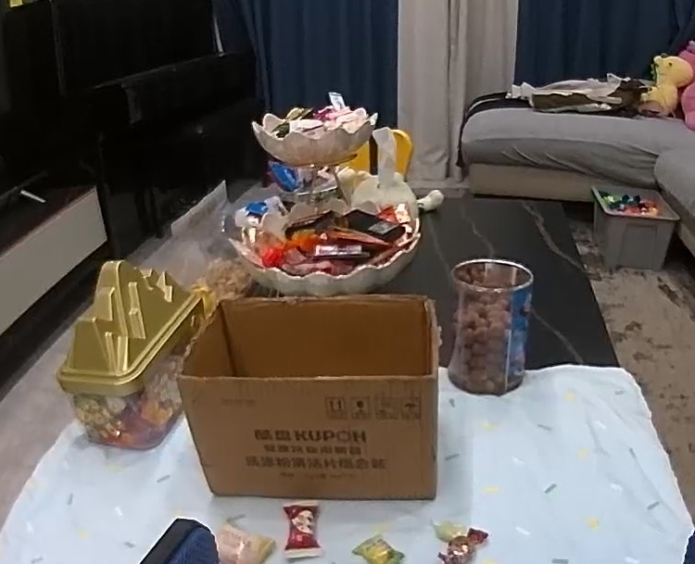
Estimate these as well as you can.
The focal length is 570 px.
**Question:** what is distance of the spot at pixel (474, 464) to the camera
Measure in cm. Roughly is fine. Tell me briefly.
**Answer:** Somewhere near 56 centimeters.

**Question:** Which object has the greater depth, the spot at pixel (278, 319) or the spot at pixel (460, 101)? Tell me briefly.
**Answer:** The spot at pixel (460, 101), by depth.

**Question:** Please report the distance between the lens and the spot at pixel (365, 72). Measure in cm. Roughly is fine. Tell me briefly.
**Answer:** Approximately 272 centimeters.

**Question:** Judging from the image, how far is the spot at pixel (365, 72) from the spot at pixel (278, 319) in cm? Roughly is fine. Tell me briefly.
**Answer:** roughly 237 centimeters

